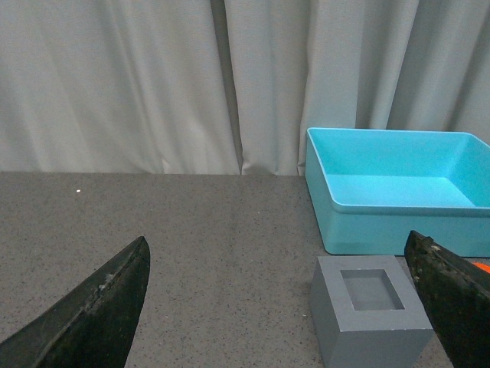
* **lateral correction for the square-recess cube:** right
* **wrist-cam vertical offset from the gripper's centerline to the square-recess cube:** 17.7 cm down
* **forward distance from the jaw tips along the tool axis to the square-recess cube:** 10.8 cm
